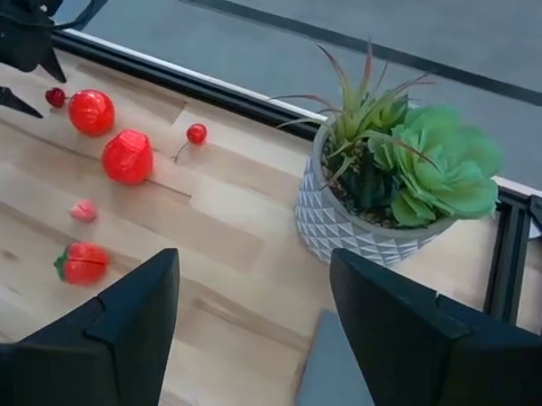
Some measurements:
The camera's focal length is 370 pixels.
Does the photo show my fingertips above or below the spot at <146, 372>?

Above.

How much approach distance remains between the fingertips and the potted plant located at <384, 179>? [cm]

Approx. 15.5 cm.

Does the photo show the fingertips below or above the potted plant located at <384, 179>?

Below.

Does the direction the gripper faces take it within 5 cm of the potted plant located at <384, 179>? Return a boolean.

false

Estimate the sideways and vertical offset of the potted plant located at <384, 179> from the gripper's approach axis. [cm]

10.0 cm right; 2.2 cm down.

